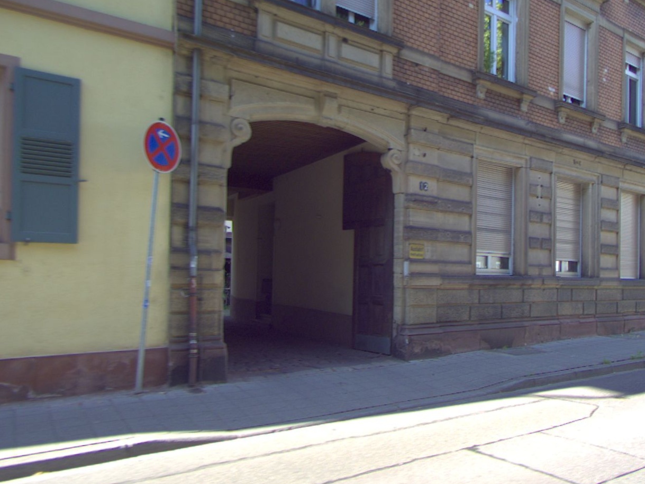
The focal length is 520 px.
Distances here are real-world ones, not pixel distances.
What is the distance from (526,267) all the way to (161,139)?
759cm

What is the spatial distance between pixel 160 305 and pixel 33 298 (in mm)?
1366

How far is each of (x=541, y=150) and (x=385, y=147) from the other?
4306mm

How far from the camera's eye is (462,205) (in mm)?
9588

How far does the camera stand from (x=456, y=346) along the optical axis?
368 inches

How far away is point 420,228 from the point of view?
29.4 ft

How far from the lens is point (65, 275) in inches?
249

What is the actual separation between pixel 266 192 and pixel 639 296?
10.4m

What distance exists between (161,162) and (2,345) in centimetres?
262

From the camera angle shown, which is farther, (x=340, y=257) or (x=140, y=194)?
(x=340, y=257)

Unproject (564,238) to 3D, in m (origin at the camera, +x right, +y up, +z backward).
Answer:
(5.70, 0.08, -11.84)

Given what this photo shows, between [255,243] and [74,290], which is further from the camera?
[255,243]

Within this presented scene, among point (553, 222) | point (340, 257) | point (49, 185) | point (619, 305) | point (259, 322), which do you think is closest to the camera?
point (49, 185)

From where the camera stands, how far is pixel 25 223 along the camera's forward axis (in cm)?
609

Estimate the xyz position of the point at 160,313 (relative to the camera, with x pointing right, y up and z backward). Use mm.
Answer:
(-2028, -869, -6758)

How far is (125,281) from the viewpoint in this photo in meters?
6.60

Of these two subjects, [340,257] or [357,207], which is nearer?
[357,207]

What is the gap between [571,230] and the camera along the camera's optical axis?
11994 mm

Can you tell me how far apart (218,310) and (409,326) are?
3.30 meters

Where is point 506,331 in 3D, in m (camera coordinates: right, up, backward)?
(3.69, -1.72, -10.11)

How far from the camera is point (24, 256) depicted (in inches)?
241

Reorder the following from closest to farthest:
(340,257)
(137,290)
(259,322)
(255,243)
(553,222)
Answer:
(137,290), (340,257), (553,222), (259,322), (255,243)

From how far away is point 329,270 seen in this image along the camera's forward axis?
11.2 m
